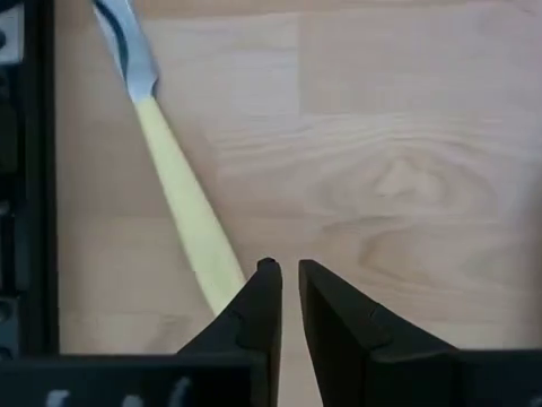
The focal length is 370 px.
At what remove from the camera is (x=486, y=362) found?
0.036 m

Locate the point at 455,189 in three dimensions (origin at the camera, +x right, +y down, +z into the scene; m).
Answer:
(0.084, -0.006, 0.171)

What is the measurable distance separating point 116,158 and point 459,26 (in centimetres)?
17.6

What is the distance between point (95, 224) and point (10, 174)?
56 mm

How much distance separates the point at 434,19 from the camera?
0.171m

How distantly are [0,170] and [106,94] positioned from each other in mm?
75

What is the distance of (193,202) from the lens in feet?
0.587

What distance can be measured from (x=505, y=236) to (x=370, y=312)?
0.427ft

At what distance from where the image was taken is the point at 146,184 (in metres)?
0.184

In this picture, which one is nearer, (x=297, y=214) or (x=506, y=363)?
(x=506, y=363)

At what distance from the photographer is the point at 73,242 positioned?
18.8 cm

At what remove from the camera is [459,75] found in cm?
17.0

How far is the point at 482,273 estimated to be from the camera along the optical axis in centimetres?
17.0

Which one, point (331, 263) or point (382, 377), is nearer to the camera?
point (382, 377)

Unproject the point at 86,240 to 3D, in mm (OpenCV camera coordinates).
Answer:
(-98, 19, 188)

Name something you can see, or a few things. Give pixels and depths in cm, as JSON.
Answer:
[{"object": "yellow-handled knife", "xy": [175, 193], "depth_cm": 18.0}]

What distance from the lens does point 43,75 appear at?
0.534 ft
